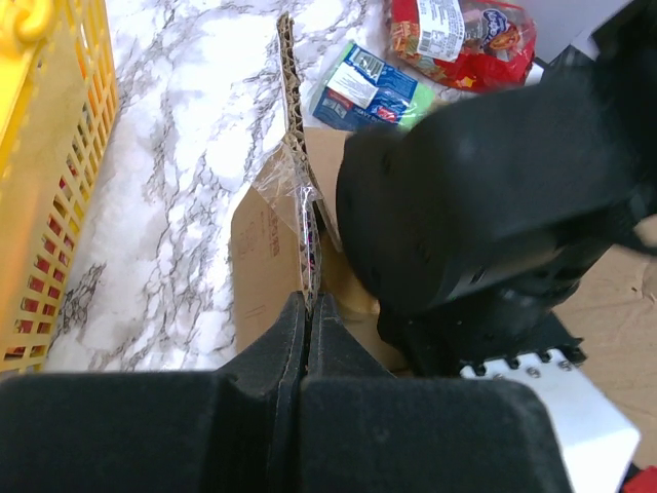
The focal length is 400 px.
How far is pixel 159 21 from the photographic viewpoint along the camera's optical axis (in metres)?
0.46

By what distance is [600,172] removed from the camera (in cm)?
10.4

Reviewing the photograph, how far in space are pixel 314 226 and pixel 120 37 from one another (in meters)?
0.44

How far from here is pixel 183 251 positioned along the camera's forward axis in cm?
40.5

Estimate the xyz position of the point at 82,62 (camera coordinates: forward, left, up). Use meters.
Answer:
(0.282, 0.176, 0.134)

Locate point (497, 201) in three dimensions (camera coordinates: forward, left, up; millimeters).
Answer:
(93, -38, 11)

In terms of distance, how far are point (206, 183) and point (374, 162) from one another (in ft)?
1.12

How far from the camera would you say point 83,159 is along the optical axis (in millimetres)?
330

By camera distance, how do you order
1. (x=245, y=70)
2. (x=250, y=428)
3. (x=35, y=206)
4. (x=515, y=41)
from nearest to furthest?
(x=250, y=428) → (x=35, y=206) → (x=245, y=70) → (x=515, y=41)

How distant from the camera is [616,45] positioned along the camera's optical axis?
12.5 cm

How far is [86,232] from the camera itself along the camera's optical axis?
384 millimetres

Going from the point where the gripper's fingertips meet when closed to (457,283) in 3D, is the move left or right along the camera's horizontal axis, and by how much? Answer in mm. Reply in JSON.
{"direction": "right", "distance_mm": 43}

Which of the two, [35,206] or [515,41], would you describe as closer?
[35,206]

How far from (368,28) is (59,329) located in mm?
510

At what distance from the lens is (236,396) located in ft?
0.14

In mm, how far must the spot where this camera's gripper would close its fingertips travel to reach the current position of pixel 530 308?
105

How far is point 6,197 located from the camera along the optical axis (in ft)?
0.69

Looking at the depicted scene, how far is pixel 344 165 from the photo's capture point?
0.14m

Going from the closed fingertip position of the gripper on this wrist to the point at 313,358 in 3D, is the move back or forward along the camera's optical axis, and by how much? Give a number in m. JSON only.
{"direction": "back", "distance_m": 0.063}

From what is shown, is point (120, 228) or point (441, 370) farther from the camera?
point (120, 228)

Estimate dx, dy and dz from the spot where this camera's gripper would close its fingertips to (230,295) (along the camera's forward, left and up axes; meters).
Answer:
(0.259, 0.096, -0.026)

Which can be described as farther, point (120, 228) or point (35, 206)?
point (120, 228)

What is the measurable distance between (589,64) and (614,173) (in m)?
0.04

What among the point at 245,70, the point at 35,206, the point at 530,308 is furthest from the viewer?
the point at 245,70

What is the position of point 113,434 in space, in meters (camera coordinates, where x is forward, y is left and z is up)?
(0.030, 0.017, -0.014)

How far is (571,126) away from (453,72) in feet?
1.59

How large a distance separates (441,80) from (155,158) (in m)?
0.38
